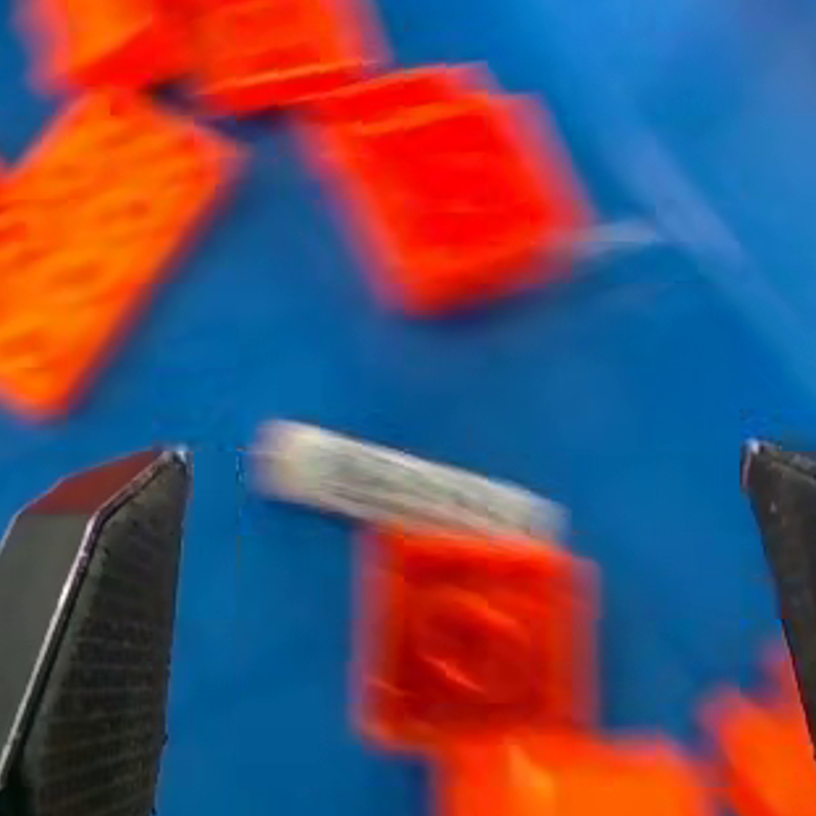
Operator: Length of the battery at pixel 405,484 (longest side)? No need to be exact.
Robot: around 5 centimeters
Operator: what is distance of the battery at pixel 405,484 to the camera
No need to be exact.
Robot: Around 17 centimeters.
